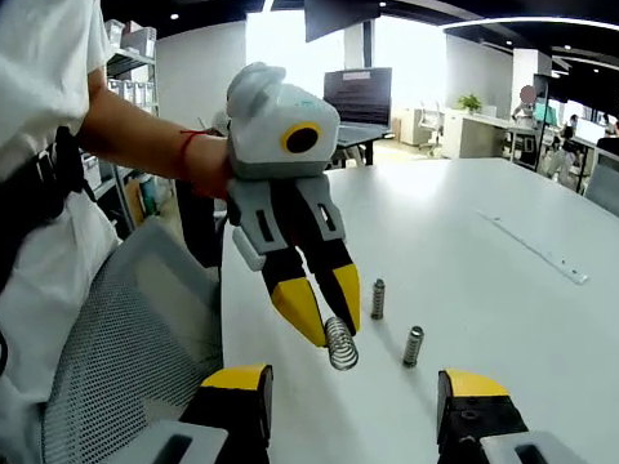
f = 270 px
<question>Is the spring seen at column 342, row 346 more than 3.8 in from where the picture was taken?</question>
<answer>Yes.</answer>
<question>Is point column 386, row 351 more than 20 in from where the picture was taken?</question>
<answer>No.</answer>
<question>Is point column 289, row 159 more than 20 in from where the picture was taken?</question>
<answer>No.</answer>
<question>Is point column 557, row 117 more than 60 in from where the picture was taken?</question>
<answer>Yes.</answer>
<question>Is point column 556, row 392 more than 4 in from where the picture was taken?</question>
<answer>Yes.</answer>
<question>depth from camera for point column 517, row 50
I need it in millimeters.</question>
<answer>Its depth is about 3353 mm.</answer>
